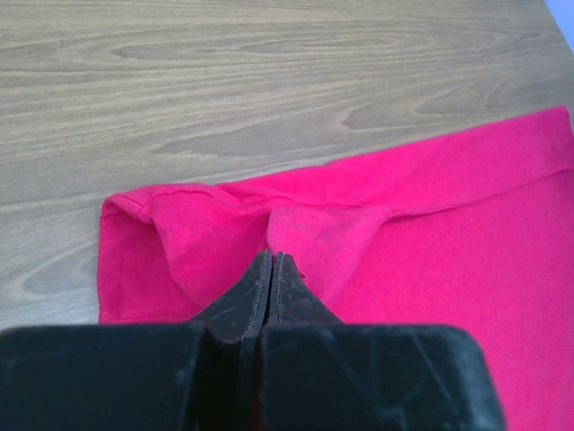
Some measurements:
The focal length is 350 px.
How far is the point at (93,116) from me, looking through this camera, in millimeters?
About 267 mm.

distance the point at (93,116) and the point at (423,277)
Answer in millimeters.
About 320 mm.

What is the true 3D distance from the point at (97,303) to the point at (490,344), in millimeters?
About 353 mm.

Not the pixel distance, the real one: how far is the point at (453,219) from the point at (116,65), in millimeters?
About 356 mm.

